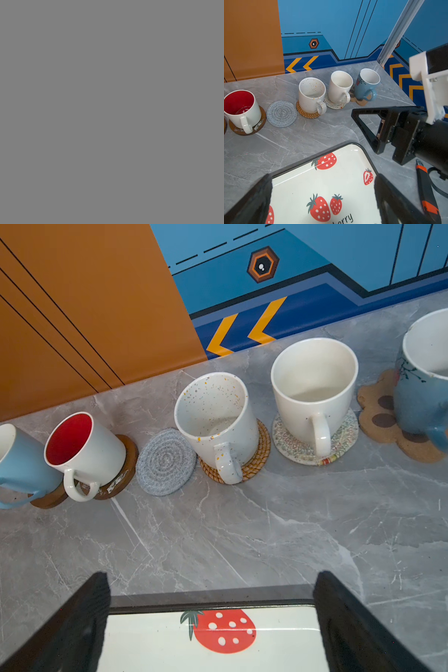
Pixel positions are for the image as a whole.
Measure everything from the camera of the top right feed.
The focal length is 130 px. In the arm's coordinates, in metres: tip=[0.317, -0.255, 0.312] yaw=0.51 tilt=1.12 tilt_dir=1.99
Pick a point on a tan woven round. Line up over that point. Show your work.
Tan woven round: pixel (303, 113)
Spot straight below the gripper: (302, 203)
Offset right in the image ~ -0.019 m
Offset up in the image ~ 0.259 m
Image right, in the arm's axes = (cos(yaw), sin(yaw)) = (cos(0.51), sin(0.51)) = (0.873, 0.488)
Image up, in the arm's axes = (-sin(yaw), cos(yaw)) = (-0.488, 0.873)
Move = offset right * image right + offset up * image up = -0.019 * (0.873, 0.488) + 0.259 * (-0.488, 0.873) = (-0.143, 0.217) m
Target = tip + move = (0.317, -0.255) + (-0.143, 0.217) = (0.174, -0.038) m
Distance to move = sqrt((-0.143)**2 + 0.217**2) = 0.260 m
Lined up already (within 0.02 m)? 0.260 >= 0.02, so no
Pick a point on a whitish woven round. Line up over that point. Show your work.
Whitish woven round: pixel (333, 105)
Spot straight below the gripper: (302, 203)
Offset right in the image ~ 0.099 m
Offset up in the image ~ 0.303 m
Image right, in the arm's axes = (cos(yaw), sin(yaw)) = (cos(0.51), sin(0.51)) = (0.873, 0.488)
Image up, in the arm's axes = (-sin(yaw), cos(yaw)) = (-0.488, 0.873)
Move = offset right * image right + offset up * image up = 0.099 * (0.873, 0.488) + 0.303 * (-0.488, 0.873) = (-0.061, 0.313) m
Target = tip + move = (0.317, -0.255) + (-0.061, 0.313) = (0.256, 0.058) m
Distance to move = sqrt((-0.061)**2 + 0.313**2) = 0.319 m
Lined up already (within 0.02 m)? 0.319 >= 0.02, so no
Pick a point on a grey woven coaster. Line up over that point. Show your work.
Grey woven coaster: pixel (281, 113)
Spot straight below the gripper: (302, 203)
Offset right in the image ~ -0.097 m
Offset up in the image ~ 0.248 m
Image right, in the arm's axes = (cos(yaw), sin(yaw)) = (cos(0.51), sin(0.51)) = (0.873, 0.488)
Image up, in the arm's axes = (-sin(yaw), cos(yaw)) = (-0.488, 0.873)
Move = offset right * image right + offset up * image up = -0.097 * (0.873, 0.488) + 0.248 * (-0.488, 0.873) = (-0.206, 0.169) m
Target = tip + move = (0.317, -0.255) + (-0.206, 0.169) = (0.111, -0.086) m
Distance to move = sqrt((-0.206)**2 + 0.169**2) = 0.266 m
Lined up already (within 0.02 m)? 0.266 >= 0.02, so no
